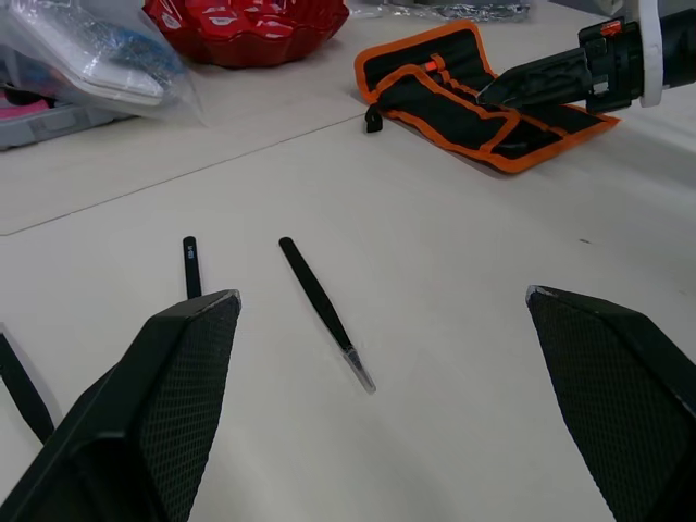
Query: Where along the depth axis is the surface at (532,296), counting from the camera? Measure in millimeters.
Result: About 101 millimeters.
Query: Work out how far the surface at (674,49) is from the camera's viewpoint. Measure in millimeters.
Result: About 286 millimeters.
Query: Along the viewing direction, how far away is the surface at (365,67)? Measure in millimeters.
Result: About 417 millimeters.
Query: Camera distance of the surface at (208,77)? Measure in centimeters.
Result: About 47.5 centimeters.
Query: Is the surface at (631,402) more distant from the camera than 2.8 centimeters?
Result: Yes.
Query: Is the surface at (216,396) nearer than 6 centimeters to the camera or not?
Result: No.
